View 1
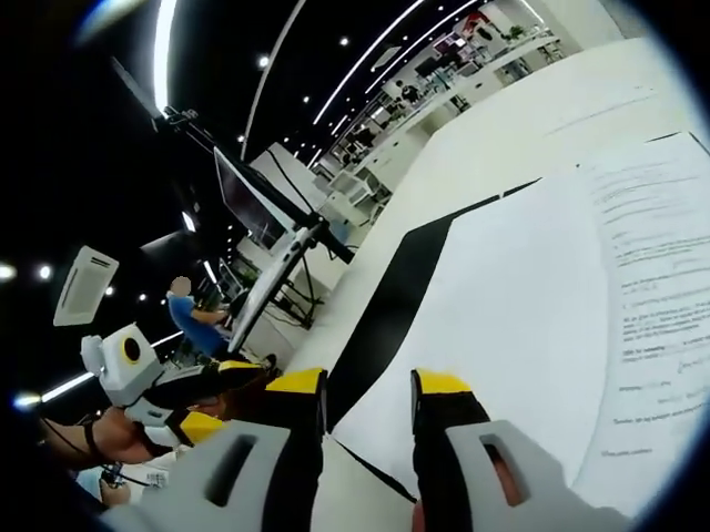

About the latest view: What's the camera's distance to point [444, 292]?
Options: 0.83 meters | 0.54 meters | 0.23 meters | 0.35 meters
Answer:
0.23 meters
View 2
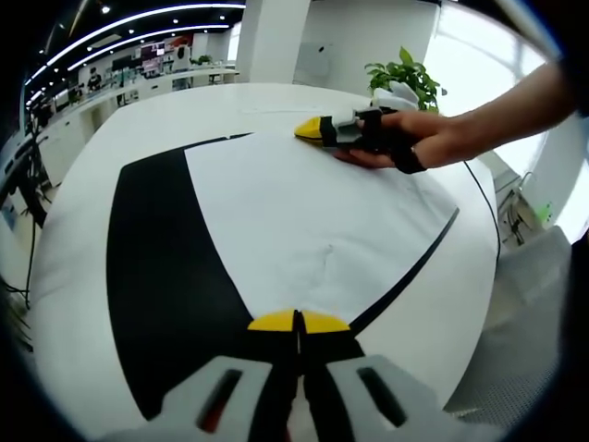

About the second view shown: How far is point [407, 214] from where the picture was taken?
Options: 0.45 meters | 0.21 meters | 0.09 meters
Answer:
0.21 meters
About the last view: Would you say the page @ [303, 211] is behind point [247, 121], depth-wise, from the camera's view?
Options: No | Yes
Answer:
No
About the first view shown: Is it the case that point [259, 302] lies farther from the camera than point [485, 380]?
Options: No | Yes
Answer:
Yes
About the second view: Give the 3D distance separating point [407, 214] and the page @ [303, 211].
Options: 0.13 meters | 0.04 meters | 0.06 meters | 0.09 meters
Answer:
0.13 meters
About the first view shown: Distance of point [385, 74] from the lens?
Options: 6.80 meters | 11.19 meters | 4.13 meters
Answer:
4.13 meters
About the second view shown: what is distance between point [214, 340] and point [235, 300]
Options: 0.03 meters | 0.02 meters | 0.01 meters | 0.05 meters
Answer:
0.03 meters
